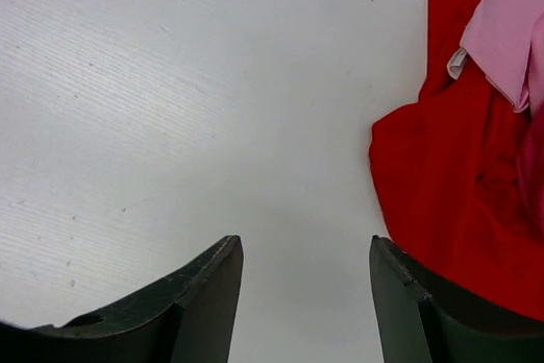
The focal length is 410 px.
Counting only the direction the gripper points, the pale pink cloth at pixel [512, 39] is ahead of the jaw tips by 19.4 cm.
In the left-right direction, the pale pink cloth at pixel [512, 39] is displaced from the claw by 15.0 cm to the right.
